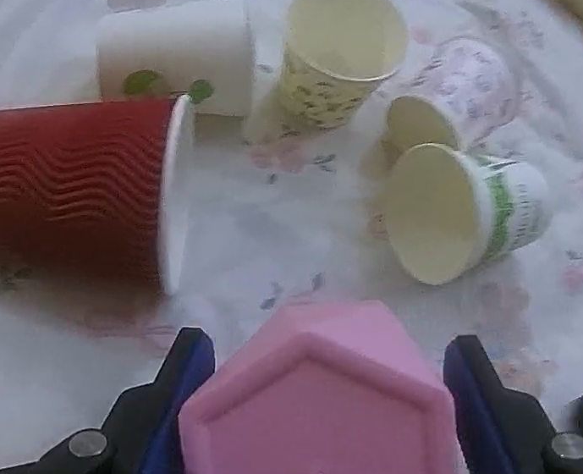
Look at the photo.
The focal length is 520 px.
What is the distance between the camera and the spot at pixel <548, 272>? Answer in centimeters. 31.0
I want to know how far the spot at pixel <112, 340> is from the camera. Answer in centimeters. 22.6
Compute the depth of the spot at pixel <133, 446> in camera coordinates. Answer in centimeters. 8.0
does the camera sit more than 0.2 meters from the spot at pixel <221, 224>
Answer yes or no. Yes
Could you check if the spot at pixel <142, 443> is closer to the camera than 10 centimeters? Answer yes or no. Yes
